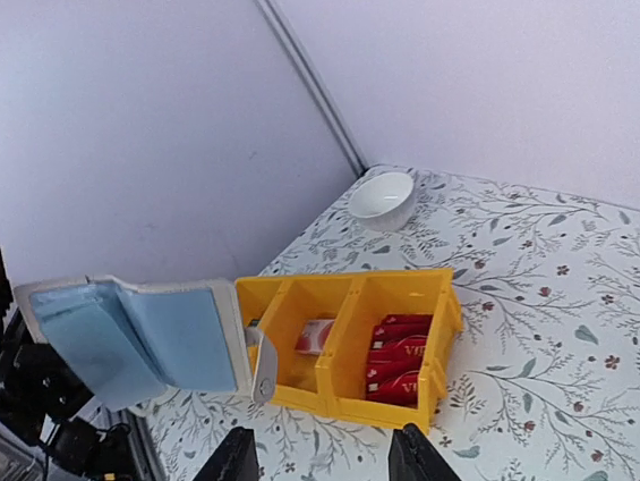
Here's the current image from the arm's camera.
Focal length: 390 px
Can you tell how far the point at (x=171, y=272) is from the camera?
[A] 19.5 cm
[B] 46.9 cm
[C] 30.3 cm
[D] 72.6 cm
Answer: [D] 72.6 cm
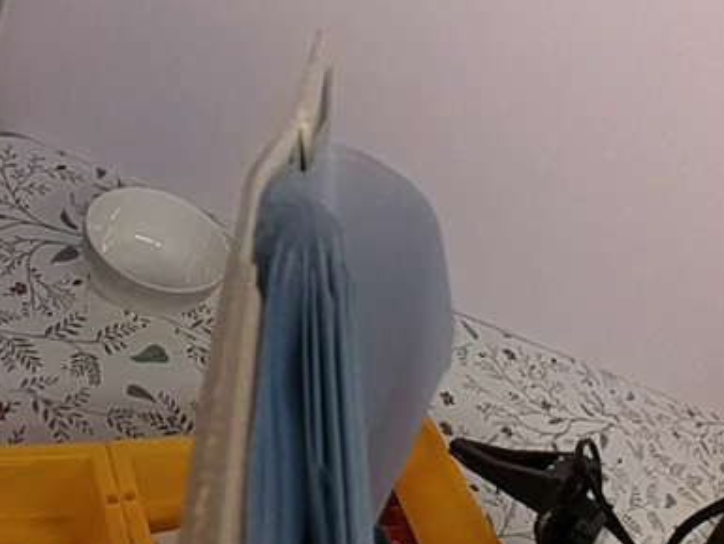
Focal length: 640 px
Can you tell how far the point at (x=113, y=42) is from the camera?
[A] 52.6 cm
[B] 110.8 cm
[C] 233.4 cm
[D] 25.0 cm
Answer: [A] 52.6 cm
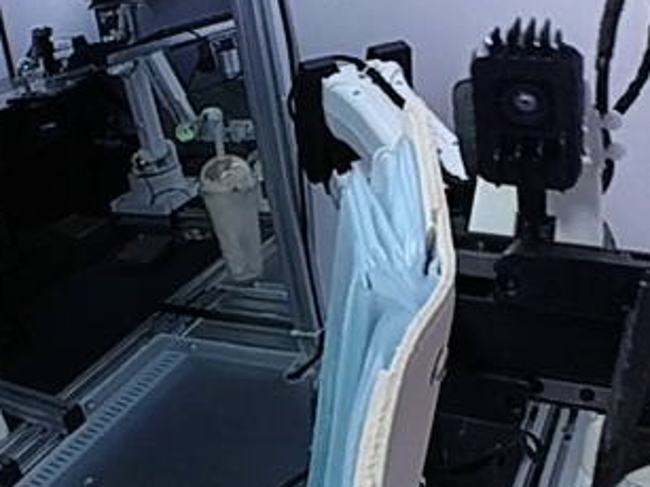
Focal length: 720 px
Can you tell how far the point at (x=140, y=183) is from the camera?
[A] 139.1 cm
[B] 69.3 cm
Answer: [A] 139.1 cm
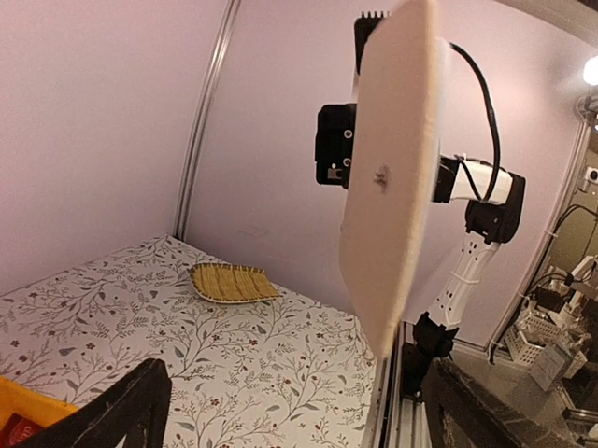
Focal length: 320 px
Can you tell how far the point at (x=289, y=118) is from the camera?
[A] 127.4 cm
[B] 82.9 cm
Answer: [B] 82.9 cm
